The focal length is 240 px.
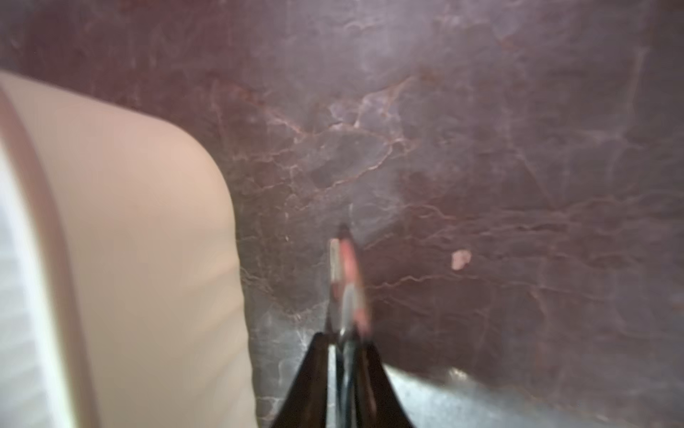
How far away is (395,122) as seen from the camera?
85 mm

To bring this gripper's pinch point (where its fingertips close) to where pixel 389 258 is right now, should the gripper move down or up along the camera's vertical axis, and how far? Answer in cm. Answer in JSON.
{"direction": "up", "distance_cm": 3.4}

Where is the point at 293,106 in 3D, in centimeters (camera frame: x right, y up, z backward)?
(-1.7, 3.8, -9.5)

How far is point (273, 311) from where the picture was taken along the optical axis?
0.108 m

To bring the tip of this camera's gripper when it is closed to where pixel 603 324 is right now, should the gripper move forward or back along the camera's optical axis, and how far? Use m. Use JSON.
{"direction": "back", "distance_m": 0.021}

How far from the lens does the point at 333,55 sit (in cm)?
8.8

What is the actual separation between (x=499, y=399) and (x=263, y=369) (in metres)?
0.098

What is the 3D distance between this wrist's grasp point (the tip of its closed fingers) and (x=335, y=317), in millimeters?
10

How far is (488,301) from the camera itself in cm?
8.3

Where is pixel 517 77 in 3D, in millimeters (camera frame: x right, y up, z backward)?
(55, 38, -73)

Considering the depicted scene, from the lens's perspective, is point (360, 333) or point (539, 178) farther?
point (360, 333)

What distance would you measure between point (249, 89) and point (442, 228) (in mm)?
91

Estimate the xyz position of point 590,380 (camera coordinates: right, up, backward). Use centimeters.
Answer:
(8.2, -5.1, -7.7)

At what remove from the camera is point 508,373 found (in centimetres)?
8.5

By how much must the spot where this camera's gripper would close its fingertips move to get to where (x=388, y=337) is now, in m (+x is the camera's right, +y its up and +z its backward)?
(0.020, 0.004, 0.000)

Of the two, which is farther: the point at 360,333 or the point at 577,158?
the point at 360,333

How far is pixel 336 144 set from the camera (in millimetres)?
92

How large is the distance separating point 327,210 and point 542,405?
9.8cm

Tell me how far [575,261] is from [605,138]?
0.115 ft

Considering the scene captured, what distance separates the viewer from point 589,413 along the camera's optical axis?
3.10 inches

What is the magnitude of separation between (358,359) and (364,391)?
0.036ft

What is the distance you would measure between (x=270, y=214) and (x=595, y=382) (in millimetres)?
125

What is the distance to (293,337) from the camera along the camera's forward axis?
106 millimetres

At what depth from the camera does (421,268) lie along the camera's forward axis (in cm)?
8.9

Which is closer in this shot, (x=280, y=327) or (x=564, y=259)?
(x=564, y=259)
